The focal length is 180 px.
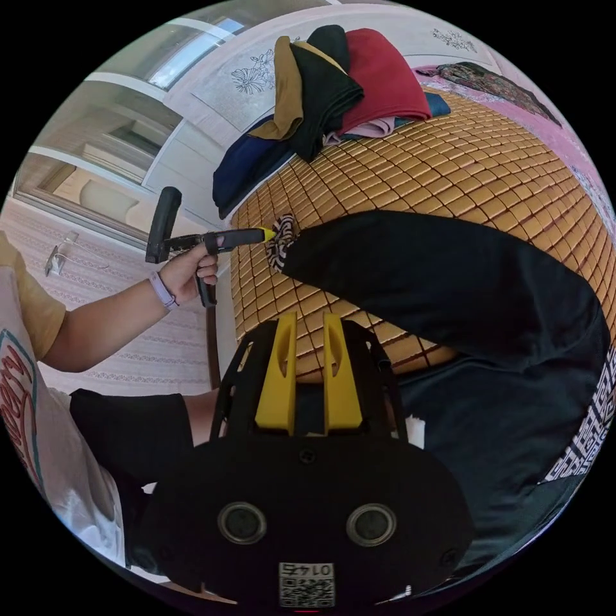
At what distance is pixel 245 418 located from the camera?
0.06 m

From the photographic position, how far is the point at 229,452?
1.70 inches

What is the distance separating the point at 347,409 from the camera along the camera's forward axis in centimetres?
6.3

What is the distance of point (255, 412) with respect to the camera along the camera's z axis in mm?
62

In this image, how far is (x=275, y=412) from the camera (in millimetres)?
62

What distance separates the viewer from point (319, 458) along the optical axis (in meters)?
0.04

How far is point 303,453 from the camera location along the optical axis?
45 mm

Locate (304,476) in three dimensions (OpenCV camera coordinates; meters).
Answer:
(0.000, 0.046, 0.038)

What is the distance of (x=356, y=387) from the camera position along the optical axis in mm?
71

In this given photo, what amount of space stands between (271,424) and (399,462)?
0.150ft

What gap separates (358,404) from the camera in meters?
0.06

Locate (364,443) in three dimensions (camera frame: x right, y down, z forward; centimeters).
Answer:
(1.8, 4.0, 4.5)

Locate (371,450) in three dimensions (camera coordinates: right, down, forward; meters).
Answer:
(0.020, 0.042, 0.043)
